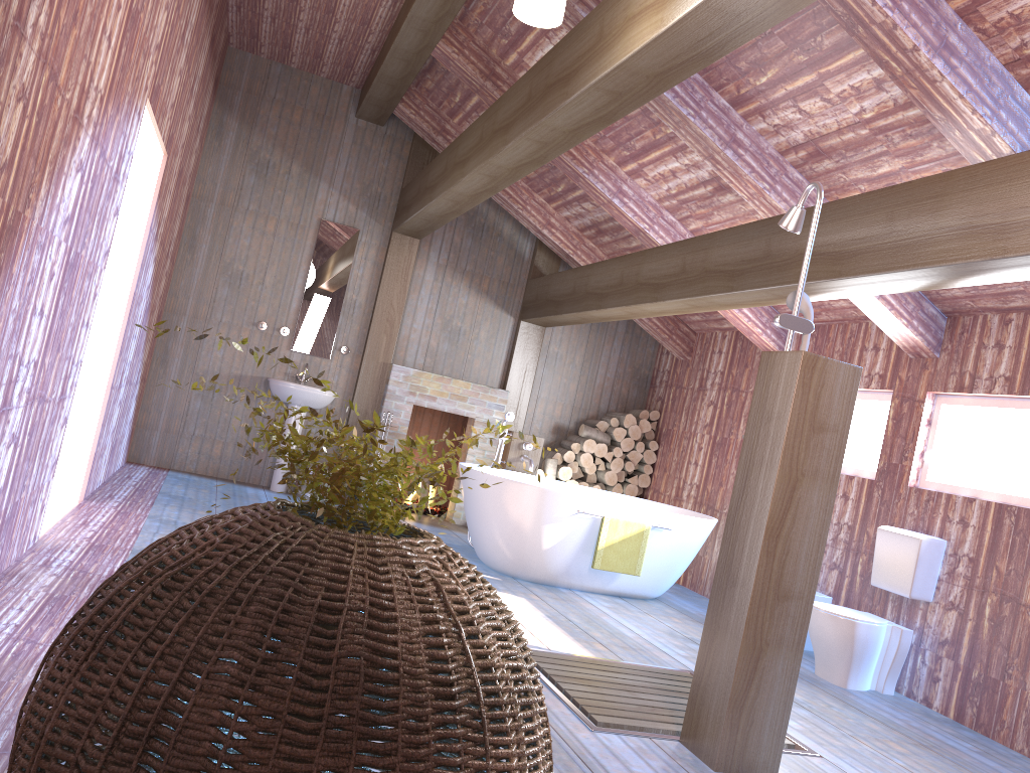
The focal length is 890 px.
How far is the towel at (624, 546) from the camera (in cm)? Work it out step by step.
Endpoints: (626, 520), (615, 572)
True span ≈ 35.2 cm
Span in pixels = √((626 − 615)² + (572 − 520)²) = 53 px
Depth = focal length × true span / span in pixels = 890 × 35.2 / 53 = 591.1 cm
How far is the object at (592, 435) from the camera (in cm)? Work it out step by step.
Endpoints: (579, 428), (610, 440)
True span ≈ 31.9 cm
Span in pixels = √((610 − 579)² + (440 − 428)²) = 33 px
Depth = focal length × true span / span in pixels = 890 × 31.9 / 33 = 860.3 cm
